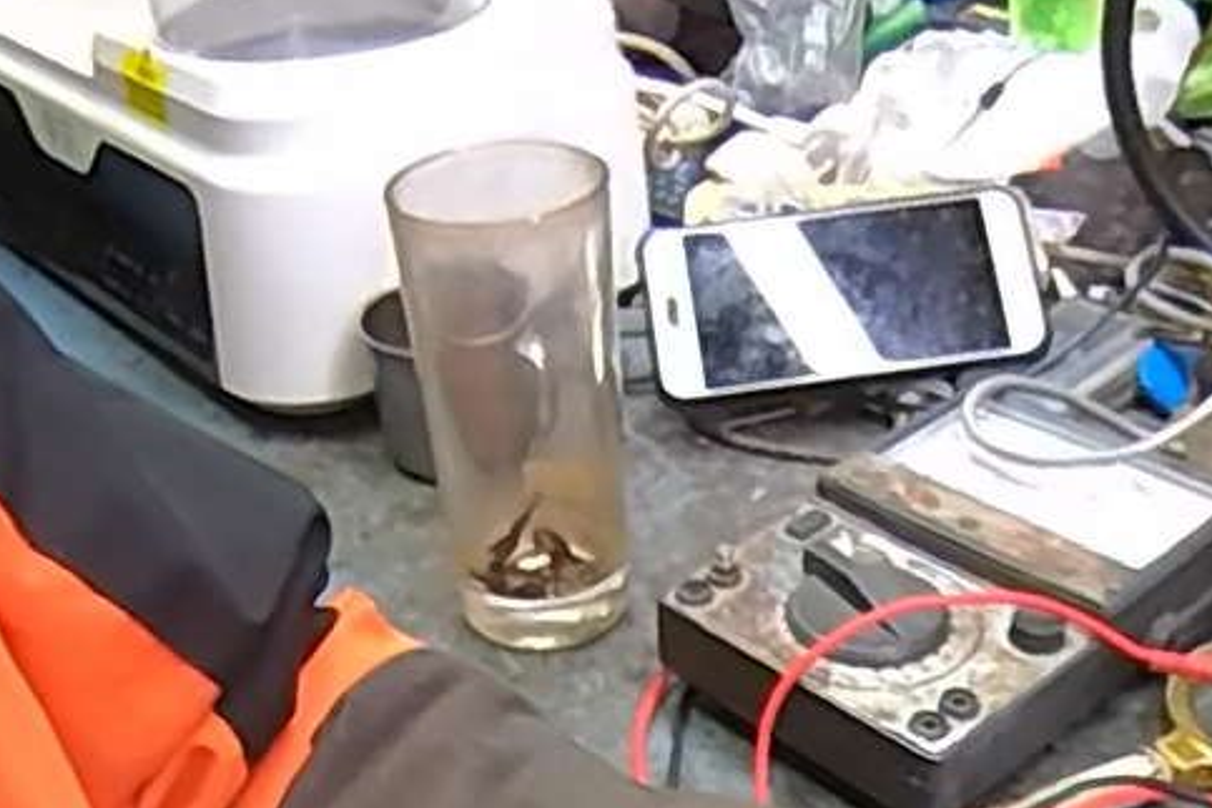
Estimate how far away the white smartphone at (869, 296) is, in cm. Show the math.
Edge pixels: (647, 320), (1040, 271)
Physical size across the line of sight ≈ 16.0 cm
Size in the image = √((1040 − 647)² + (320 − 271)²) = 396 px
Focal length ≈ 1500 px
Depth = focal length × physical size / size in the image = 1500 × 16.0 / 396 = 60.6 cm
